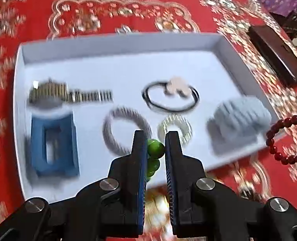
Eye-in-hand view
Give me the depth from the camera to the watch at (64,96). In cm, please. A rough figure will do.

Approx. 28cm

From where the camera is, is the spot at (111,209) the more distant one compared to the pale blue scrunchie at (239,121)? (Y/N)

N

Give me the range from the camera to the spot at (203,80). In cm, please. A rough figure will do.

Approx. 36cm

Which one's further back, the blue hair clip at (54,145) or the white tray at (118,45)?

The white tray

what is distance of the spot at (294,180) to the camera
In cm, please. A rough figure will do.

Approx. 31cm

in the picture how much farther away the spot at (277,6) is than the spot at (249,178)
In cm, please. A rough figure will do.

Approx. 156cm

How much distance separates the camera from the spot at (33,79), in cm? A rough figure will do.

Approx. 29cm

